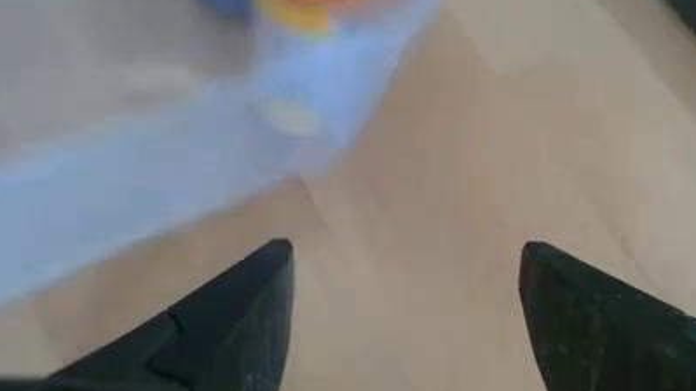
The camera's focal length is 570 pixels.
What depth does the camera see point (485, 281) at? 0.198 meters
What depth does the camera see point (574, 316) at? 0.085 meters
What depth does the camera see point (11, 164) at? 0.192 meters
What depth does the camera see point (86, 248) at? 0.185 meters
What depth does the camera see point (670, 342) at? 0.068 meters
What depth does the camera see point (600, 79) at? 0.238 meters
